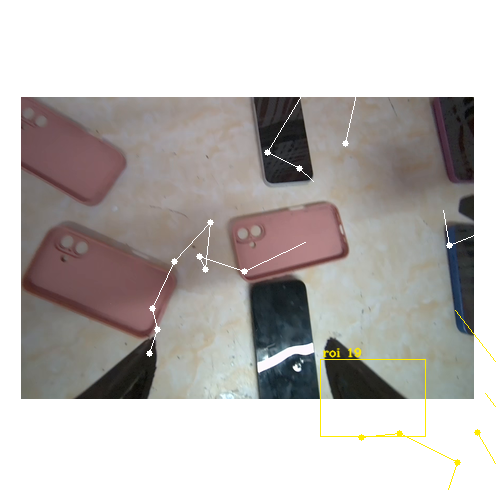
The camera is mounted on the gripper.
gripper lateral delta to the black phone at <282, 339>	2 in to the right
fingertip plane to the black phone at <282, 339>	3 in
